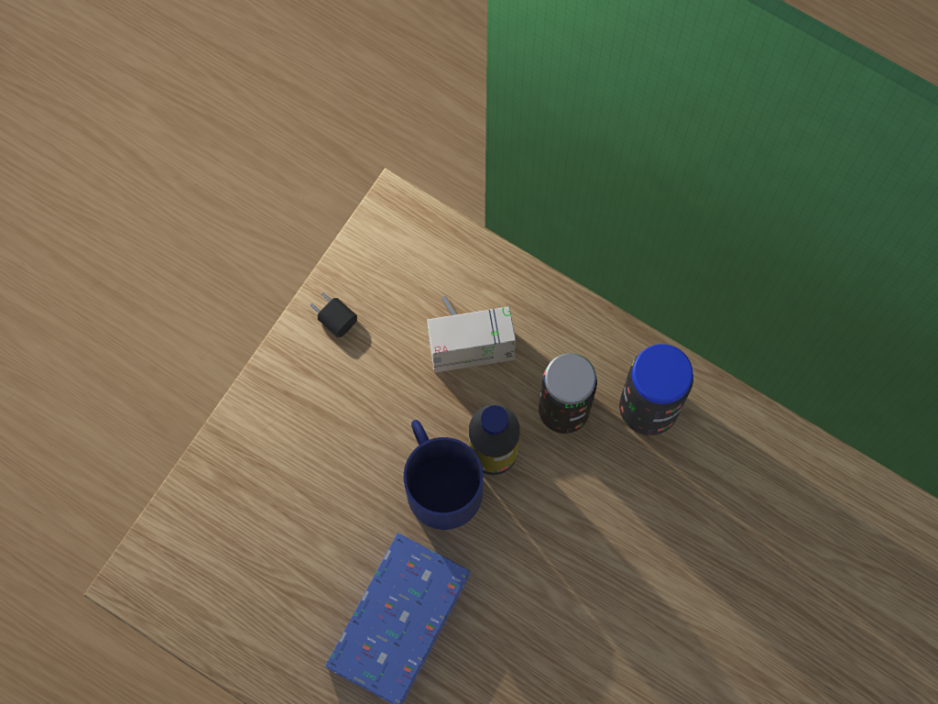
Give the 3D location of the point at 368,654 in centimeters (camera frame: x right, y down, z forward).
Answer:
(-11.2, 33.7, 179.1)

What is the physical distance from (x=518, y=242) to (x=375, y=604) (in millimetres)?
1090

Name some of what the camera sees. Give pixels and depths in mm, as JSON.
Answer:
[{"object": "bottle", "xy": [495, 438], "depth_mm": 1763}]

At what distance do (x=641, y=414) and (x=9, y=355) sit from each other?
1.463 metres

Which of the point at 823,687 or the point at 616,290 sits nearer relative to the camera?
the point at 823,687

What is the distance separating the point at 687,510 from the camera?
6.151 feet

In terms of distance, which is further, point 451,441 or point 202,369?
point 202,369

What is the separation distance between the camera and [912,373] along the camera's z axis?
2280 millimetres

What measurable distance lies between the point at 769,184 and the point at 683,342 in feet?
2.378

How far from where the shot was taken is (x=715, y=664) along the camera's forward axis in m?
1.825

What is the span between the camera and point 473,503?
179.8 cm

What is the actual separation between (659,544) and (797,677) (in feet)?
0.704

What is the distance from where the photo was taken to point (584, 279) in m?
2.738

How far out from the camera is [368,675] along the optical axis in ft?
5.855

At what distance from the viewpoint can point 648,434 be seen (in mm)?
1888

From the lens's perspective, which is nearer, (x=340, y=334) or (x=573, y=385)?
(x=573, y=385)

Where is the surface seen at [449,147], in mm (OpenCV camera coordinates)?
(-36, -379, 2982)

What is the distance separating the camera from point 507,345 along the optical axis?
1.862 m
